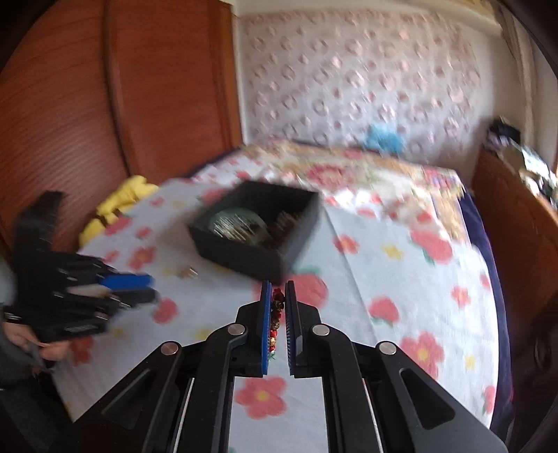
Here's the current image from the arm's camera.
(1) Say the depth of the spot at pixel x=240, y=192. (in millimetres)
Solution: 320 millimetres.
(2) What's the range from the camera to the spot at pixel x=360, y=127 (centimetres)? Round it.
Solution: 173 centimetres.
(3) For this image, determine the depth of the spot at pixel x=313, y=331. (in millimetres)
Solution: 78 millimetres.
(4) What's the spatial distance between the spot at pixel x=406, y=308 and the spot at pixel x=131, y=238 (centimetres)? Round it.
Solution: 43 centimetres.
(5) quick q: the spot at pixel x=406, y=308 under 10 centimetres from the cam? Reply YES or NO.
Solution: NO.
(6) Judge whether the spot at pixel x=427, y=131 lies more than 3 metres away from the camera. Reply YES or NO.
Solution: NO.
